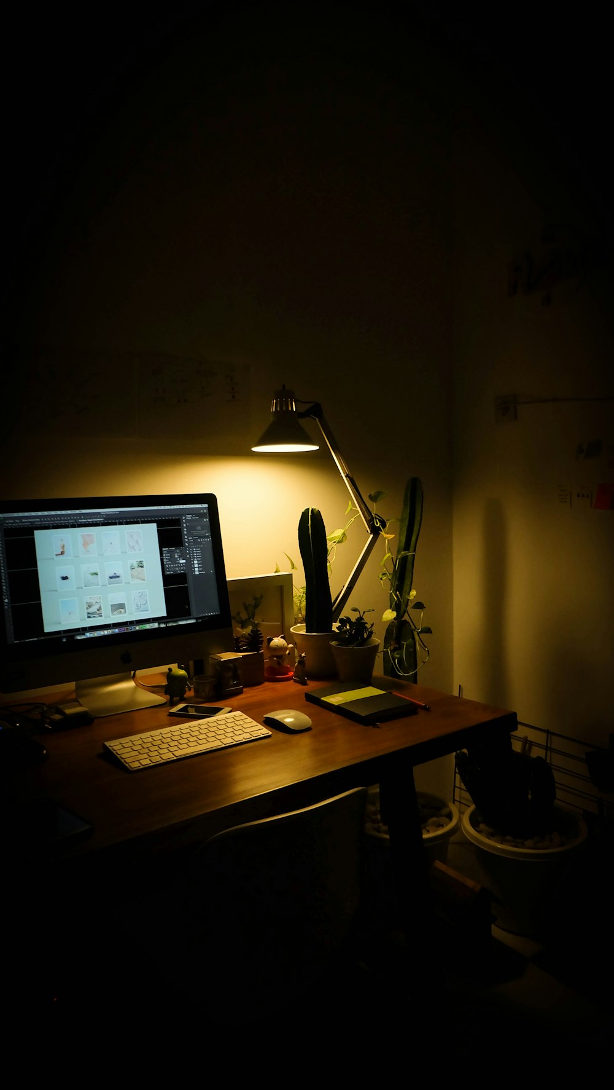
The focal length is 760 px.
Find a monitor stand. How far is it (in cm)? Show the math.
Pixel: (115, 695)
Opposite edges: (76, 693), (166, 698)
Size in the image = √((166 - 76)² + (698 - 693)²) = 90 px
Real size ≈ 18.7 cm
Depth = focal length × real size / size in the image = 760 × 18.7 / 90 = 157.9 cm
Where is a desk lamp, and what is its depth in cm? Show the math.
Pixel: (302, 443)
Opposite edges: (280, 390), (363, 567)
Size in the image = √((363 - 280)² + (567 - 390)²) = 195 px
Real size ≈ 45.1 cm
Depth = focal length × real size / size in the image = 760 × 45.1 / 195 = 175.8 cm
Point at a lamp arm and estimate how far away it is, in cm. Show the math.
Pixel: (357, 499)
Opposite edges: (316, 401), (338, 619)
Size in the image = √((338 - 316)² + (619 - 401)²) = 219 px
Real size ≈ 53.9 cm
Depth = focal length × real size / size in the image = 760 × 53.9 / 219 = 187.1 cm
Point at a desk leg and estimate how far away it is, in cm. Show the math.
Pixel: (412, 883)
Opposite edges: (398, 767), (428, 994)
Size in the image = √((428 - 398)² + (994 - 767)²) = 229 px
Real size ≈ 42.5 cm
Depth = focal length × real size / size in the image = 760 × 42.5 / 229 = 141.0 cm
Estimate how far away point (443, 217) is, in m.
2.328
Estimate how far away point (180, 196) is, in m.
1.800
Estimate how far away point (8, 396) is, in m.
1.581
